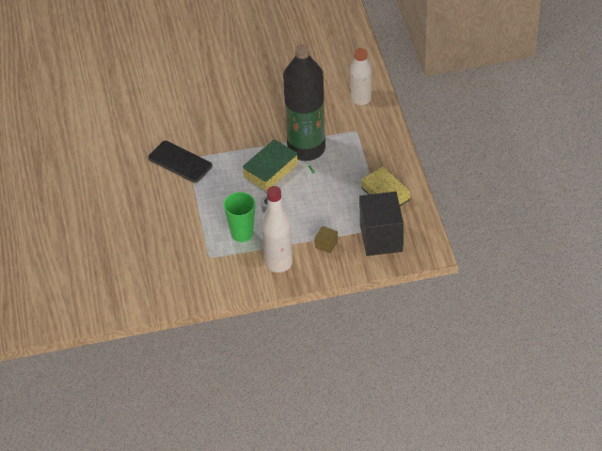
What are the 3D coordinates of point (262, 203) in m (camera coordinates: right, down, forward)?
(-0.084, -0.049, 3.819)

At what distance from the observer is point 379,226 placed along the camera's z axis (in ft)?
12.032

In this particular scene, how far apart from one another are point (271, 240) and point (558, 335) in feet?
4.363

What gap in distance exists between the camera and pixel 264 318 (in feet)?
15.628

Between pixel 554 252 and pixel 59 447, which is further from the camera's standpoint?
pixel 554 252

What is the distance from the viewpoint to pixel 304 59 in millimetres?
3721

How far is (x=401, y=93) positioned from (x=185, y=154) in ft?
4.936

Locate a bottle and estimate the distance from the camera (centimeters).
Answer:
[305,105], 378.7 centimeters

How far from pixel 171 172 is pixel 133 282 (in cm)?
32.4

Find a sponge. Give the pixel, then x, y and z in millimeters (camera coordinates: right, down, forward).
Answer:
[385,185], at (187, -89, 3827)

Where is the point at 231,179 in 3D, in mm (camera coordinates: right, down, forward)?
(-156, -103, 3895)

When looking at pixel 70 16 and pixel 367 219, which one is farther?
pixel 70 16

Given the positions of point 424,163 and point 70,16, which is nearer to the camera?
point 70,16

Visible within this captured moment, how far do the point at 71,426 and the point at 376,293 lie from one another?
923 mm

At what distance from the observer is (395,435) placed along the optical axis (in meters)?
4.500

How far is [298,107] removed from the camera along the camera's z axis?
3794 millimetres

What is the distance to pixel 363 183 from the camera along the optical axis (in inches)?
151.28

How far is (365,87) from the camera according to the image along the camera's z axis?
3.993 m

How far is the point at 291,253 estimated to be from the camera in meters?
3.700
